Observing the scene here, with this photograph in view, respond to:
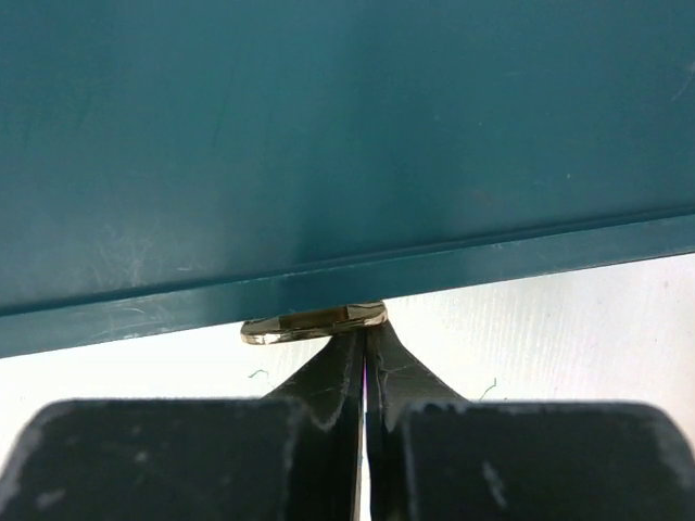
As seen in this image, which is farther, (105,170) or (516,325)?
(516,325)

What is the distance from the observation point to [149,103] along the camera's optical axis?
0.082m

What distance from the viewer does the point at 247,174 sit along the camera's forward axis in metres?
0.084

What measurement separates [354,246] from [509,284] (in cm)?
20.3

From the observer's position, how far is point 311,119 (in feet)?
0.275

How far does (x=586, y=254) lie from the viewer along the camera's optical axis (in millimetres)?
90

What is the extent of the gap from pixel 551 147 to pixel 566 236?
0.017m

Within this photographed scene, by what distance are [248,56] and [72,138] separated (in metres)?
0.033

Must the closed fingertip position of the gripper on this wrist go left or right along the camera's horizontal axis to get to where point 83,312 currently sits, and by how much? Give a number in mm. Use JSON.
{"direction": "left", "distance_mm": 51}

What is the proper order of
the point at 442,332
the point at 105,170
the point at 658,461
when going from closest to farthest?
the point at 658,461, the point at 105,170, the point at 442,332

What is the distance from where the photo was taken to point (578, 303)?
0.891 feet

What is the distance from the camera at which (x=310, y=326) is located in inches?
4.52

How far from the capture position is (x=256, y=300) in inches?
3.37

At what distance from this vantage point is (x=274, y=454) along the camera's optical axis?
0.032 metres

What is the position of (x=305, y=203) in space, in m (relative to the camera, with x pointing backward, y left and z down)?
(-0.085, 0.007, -0.010)

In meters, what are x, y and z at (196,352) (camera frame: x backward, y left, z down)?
(-0.261, 0.083, 0.050)

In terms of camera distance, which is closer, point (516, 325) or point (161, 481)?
point (161, 481)

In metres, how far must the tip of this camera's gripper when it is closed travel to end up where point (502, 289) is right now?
0.145

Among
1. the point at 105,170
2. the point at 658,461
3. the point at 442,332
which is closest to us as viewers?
the point at 658,461

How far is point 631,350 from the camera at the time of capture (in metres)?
0.279

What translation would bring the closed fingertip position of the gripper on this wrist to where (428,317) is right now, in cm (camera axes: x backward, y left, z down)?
(-11.8, -4.1, 1.5)

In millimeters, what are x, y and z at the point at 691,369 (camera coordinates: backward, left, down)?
(-285, -218, 69)

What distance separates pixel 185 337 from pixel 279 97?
0.205 meters

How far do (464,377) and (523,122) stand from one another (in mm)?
214

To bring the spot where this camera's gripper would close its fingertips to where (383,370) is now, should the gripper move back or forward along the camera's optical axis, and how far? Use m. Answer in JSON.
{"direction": "back", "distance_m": 0.059}

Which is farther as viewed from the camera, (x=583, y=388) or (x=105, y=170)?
(x=583, y=388)

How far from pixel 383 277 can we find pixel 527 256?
0.093 feet
